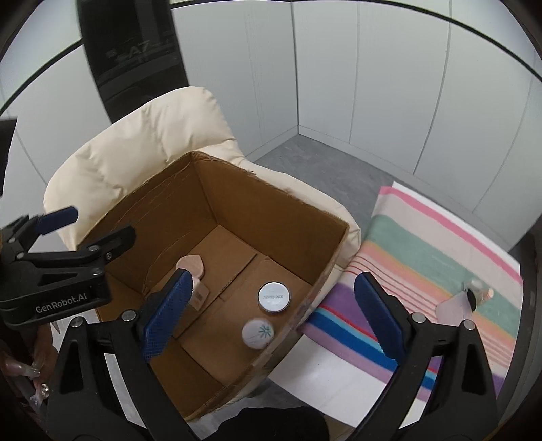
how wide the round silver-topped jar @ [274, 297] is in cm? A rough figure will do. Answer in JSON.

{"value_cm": 5}

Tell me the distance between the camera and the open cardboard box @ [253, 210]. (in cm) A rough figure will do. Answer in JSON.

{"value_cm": 34}

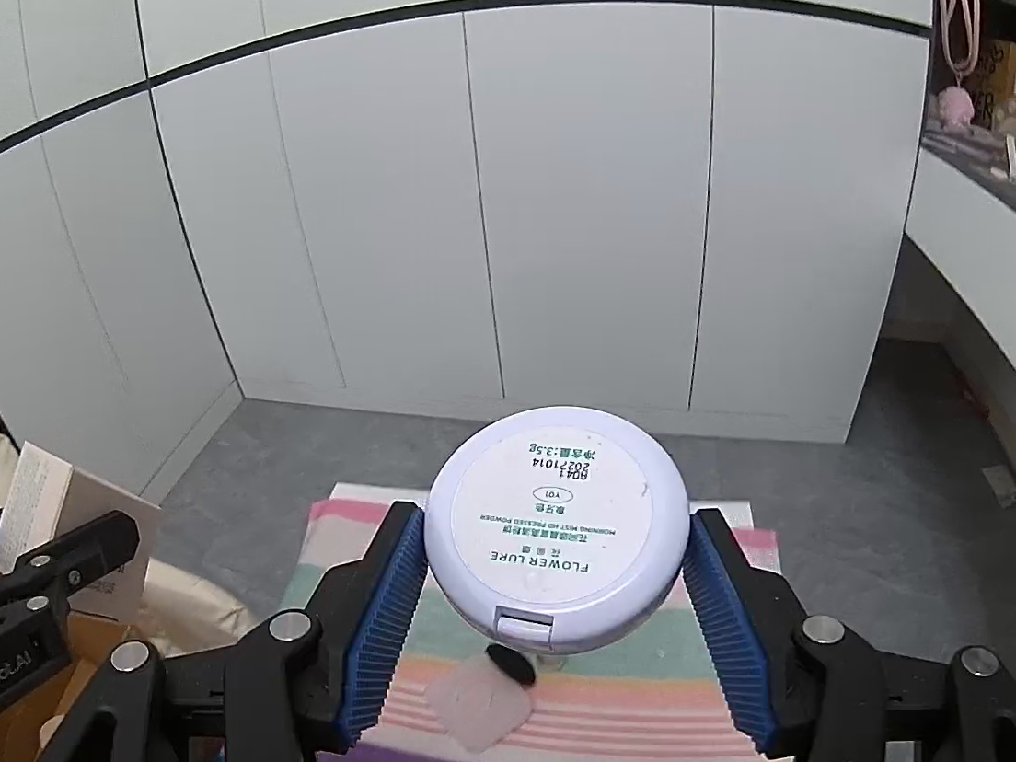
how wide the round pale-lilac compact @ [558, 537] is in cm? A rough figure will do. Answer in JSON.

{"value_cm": 5}

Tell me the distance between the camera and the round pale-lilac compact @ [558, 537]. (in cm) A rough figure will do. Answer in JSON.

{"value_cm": 11}

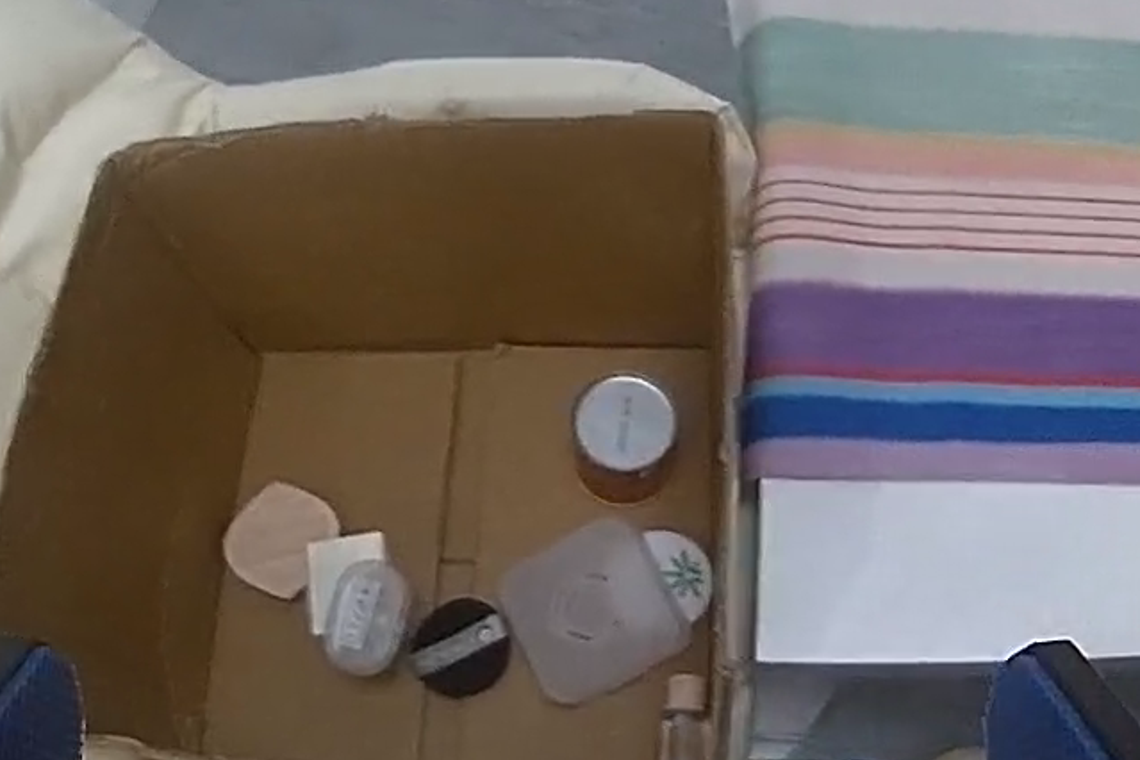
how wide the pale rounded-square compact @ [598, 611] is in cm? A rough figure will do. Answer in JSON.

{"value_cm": 8}

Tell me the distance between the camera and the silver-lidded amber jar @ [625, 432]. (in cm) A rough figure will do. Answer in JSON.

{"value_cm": 56}

